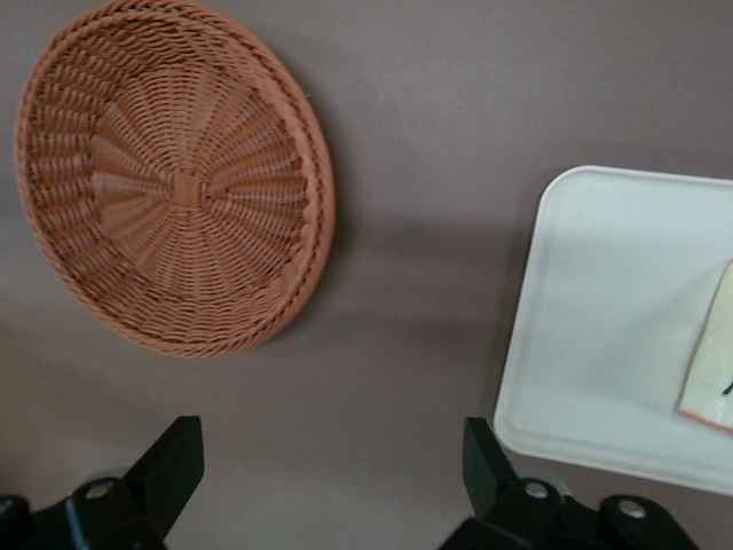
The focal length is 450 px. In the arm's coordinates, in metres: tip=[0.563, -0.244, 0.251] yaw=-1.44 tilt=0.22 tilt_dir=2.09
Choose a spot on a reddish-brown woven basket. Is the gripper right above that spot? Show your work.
Reddish-brown woven basket: pixel (173, 185)
Spot straight below the gripper: (409, 271)
Offset right in the image ≈ -0.217 m
Offset up in the image ≈ 0.079 m
Image right, in the arm's axes = (cos(yaw), sin(yaw)) = (cos(-1.44), sin(-1.44)) = (0.130, -0.991)
Image up, in the arm's axes = (-sin(yaw), cos(yaw)) = (0.991, 0.130)
Move = offset right × image right + offset up × image up = -0.217 × (0.130, -0.991) + 0.079 × (0.991, 0.130) = (0.050, 0.225) m
Target = tip + move = (0.563, -0.244) + (0.050, 0.225) = (0.613, -0.019) m
Distance to move = √(0.050² + 0.225²) = 0.230 m
Lined up (within 0.02 m)? 0.230 ≥ 0.02, so no
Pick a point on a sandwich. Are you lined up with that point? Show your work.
Sandwich: pixel (709, 379)
Spot straight below the gripper: (409, 271)
Offset right in the image ≈ 0.252 m
Offset up in the image ≈ -0.083 m
Image right, in the arm's axes = (cos(yaw), sin(yaw)) = (cos(-1.44), sin(-1.44)) = (0.130, -0.991)
Image up, in the arm's axes = (-sin(yaw), cos(yaw)) = (0.991, 0.130)
Move = offset right × image right + offset up × image up = 0.252 × (0.130, -0.991) + (-0.083) × (0.991, 0.130) = (-0.049, -0.261) m
Target = tip + move = (0.563, -0.244) + (-0.049, -0.261) = (0.514, -0.505) m
Distance to move = √((-0.049)² + (-0.261)²) = 0.266 m
Lined up (within 0.02 m)? 0.266 ≥ 0.02, so no
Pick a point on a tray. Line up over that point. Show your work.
Tray: pixel (607, 332)
Spot straight below the gripper: (409, 271)
Offset right in the image ≈ 0.171 m
Offset up in the image ≈ -0.049 m
Image right, in the arm's axes = (cos(yaw), sin(yaw)) = (cos(-1.44), sin(-1.44)) = (0.130, -0.991)
Image up, in the arm's axes = (-sin(yaw), cos(yaw)) = (0.991, 0.130)
Move = offset right × image right + offset up × image up = 0.171 × (0.130, -0.991) + (-0.049) × (0.991, 0.130) = (-0.026, -0.176) m
Target = tip + move = (0.563, -0.244) + (-0.026, -0.176) = (0.537, -0.420) m
Distance to move = √((-0.026)² + (-0.176)²) = 0.178 m
Lined up to begin with (within 0.02 m)? 0.178 ≥ 0.02, so no
